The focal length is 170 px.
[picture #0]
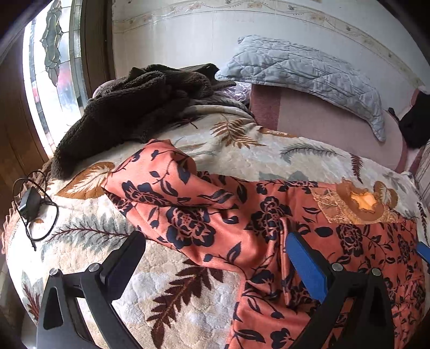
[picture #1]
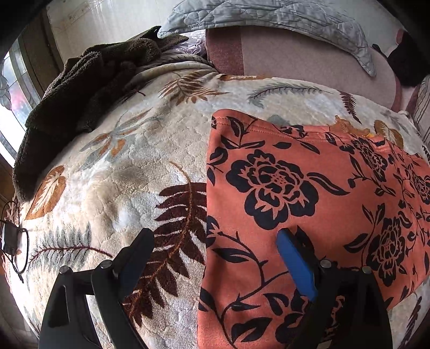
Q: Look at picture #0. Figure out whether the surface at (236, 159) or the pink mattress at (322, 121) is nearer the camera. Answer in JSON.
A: {"estimate": "surface at (236, 159)"}
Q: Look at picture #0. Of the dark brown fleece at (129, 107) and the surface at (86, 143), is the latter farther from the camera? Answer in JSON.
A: {"estimate": false}
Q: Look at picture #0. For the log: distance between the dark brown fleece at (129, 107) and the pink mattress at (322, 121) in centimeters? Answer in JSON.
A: {"estimate_cm": 58.7}
